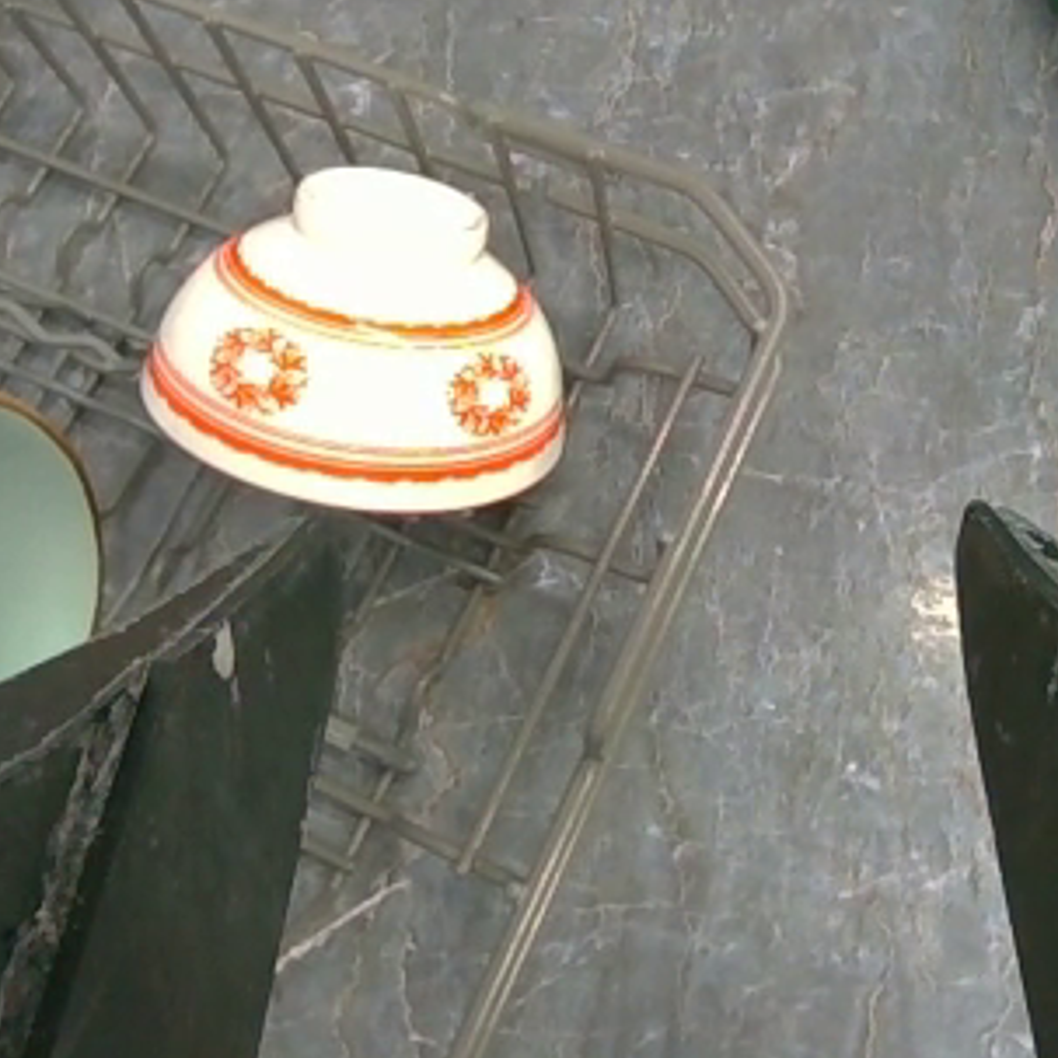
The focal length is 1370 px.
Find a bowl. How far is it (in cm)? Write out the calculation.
Position in the image: (364, 354)
Edges: (161, 319), (560, 359)
Span in pixels = √((560 - 161)² + (359 - 319)²) = 401 px
Real span ≈ 10.2 cm
Depth = focal length · real span / span in pixels = 1370 · 10.2 / 401 = 34.8 cm
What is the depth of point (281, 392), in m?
0.324
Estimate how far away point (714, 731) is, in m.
0.386
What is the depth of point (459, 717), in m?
0.391
